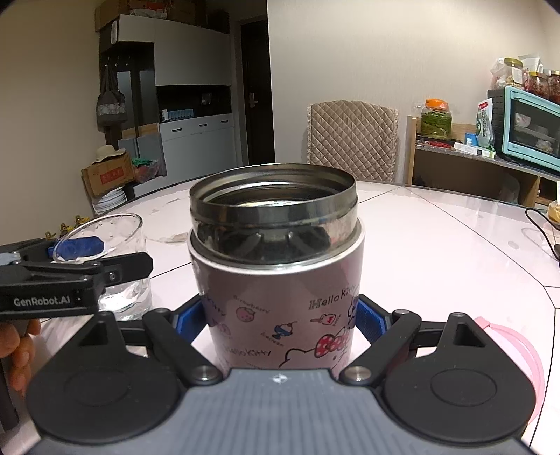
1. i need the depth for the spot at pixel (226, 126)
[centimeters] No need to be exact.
The estimated depth of the spot at pixel (226, 126) from the camera is 261 centimeters.
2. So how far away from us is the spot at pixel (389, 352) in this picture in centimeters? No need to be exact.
The z-distance from the camera to the spot at pixel (389, 352) is 6 centimeters.
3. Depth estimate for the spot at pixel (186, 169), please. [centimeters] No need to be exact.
In this image, the depth of the spot at pixel (186, 169) is roughly 226 centimeters.
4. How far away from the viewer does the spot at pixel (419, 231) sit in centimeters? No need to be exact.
Looking through the camera, the spot at pixel (419, 231) is about 33 centimeters away.
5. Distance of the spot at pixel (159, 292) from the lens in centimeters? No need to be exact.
The spot at pixel (159, 292) is at a depth of 24 centimeters.
